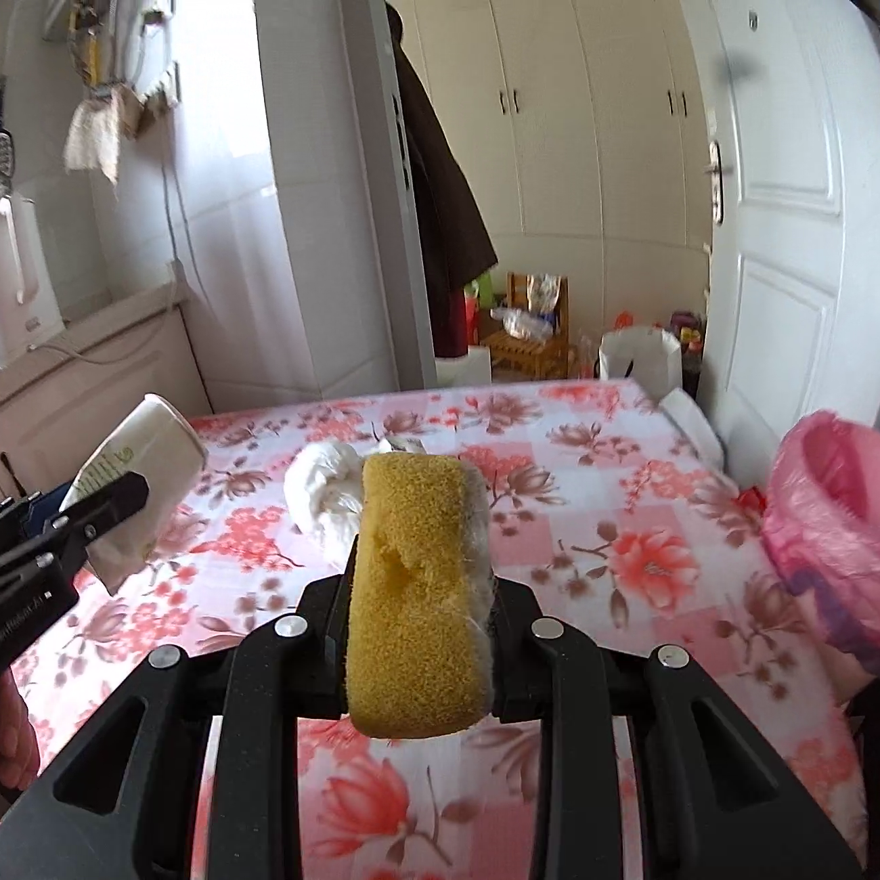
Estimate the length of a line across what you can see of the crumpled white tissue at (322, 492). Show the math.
True size ≈ 8.3 cm
Opposite edges: (321, 548), (323, 440)
Apparent size = √((323 − 321)² + (548 − 440)²) = 108 px
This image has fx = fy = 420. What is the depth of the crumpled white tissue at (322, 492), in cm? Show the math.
Distance = focal length × true size ÷ apparent size = 420 × 8.3 ÷ 108 = 32.3 cm
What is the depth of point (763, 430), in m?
0.86
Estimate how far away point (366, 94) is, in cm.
47.3
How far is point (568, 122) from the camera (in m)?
1.46
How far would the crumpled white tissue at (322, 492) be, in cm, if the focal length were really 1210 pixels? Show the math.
Distance = focal length × true size ÷ apparent size = 1210 × 8.3 ÷ 108 = 93.0 cm
